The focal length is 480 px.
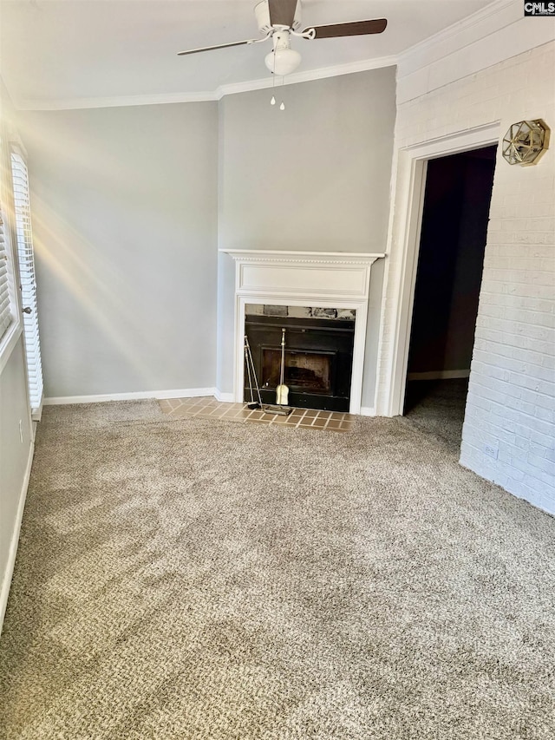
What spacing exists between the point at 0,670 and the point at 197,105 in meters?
4.25

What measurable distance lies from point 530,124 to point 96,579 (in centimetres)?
317

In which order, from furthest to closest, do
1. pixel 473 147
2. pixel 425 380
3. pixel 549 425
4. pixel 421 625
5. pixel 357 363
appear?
pixel 425 380
pixel 357 363
pixel 473 147
pixel 549 425
pixel 421 625

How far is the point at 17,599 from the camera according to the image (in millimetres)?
1932

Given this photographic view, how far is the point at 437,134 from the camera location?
3.38 m

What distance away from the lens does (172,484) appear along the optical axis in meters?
2.92

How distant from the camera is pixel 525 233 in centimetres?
276

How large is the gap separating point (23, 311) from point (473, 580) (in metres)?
3.05

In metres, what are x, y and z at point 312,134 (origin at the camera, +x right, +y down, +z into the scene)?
(0.29, -1.96, 3.99)

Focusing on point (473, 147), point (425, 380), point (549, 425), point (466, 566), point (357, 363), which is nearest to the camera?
point (466, 566)

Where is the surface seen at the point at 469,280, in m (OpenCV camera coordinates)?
(2.22, -1.03, 5.53)

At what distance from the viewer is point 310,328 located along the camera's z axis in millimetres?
4305

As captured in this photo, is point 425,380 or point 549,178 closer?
point 549,178

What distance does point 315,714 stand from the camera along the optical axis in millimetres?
1471

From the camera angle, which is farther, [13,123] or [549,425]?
[13,123]

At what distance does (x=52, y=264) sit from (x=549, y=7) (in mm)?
3886

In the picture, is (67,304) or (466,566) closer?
(466,566)

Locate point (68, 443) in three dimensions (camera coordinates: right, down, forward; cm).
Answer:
(-152, 54, 349)

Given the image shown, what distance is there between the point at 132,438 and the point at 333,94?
10.4 feet

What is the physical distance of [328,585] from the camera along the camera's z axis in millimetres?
2062

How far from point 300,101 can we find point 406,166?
1030mm

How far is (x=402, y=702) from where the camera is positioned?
4.99ft

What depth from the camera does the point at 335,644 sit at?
175 centimetres
